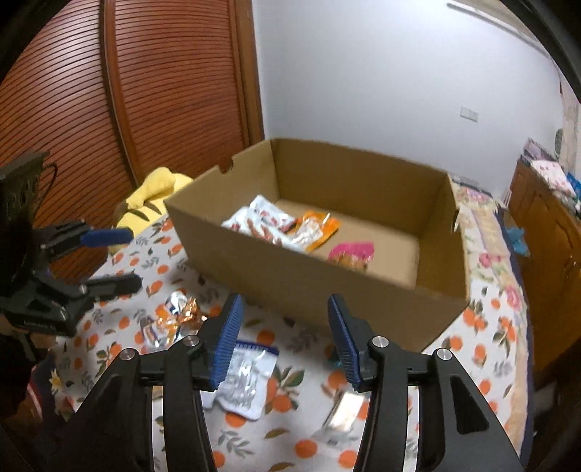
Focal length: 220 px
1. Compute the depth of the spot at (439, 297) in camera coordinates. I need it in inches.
4.5
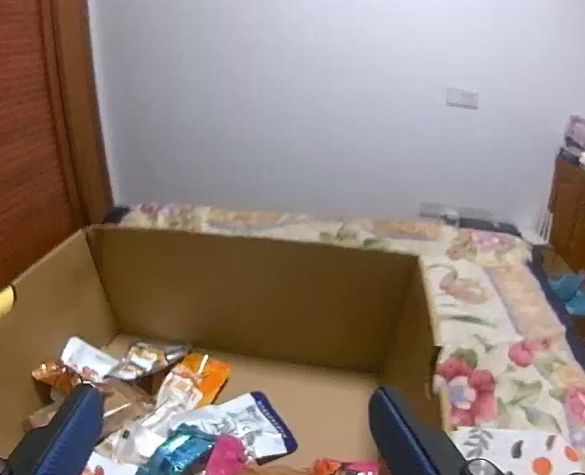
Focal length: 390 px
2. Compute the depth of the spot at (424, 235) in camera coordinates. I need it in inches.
49.1
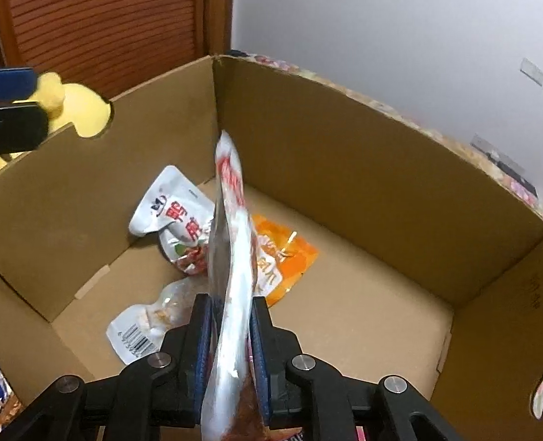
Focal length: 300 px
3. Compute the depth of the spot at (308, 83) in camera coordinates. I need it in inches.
8.0
